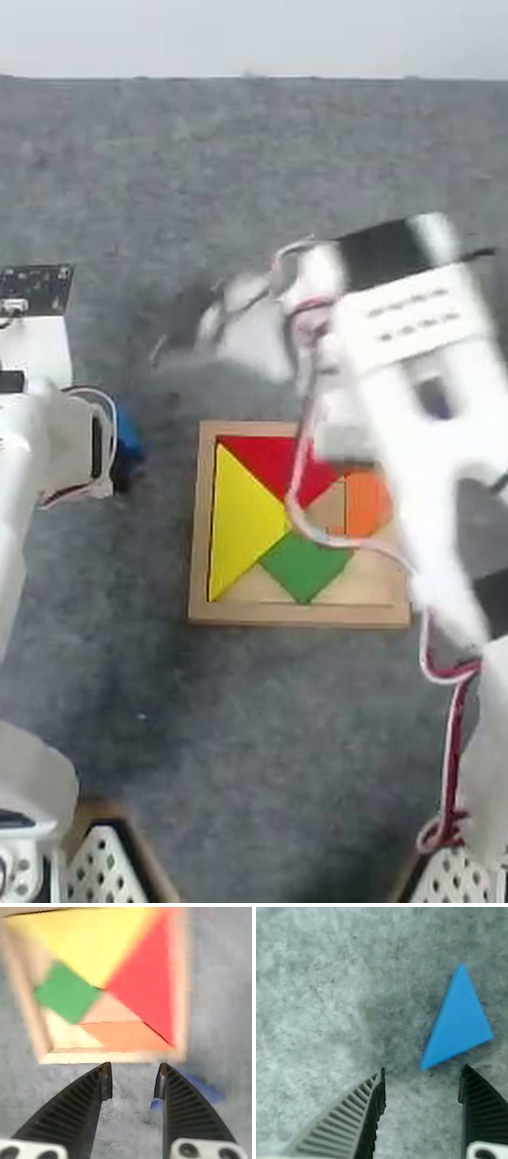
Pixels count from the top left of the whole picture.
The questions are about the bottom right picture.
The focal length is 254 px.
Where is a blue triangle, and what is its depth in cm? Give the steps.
Pixel: (459, 1020)
Opposite edges: (438, 1015), (492, 1036)
Apparent size = √((492 − 438)² + (1036 − 1015)²) = 58 px
Physical size ≈ 2.5 cm
Depth = focal length × physical size ÷ apparent size = 254 × 2.5 ÷ 58 = 10.9 cm
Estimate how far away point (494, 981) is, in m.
0.11
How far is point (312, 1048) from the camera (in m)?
0.12
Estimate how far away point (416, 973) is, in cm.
10.9
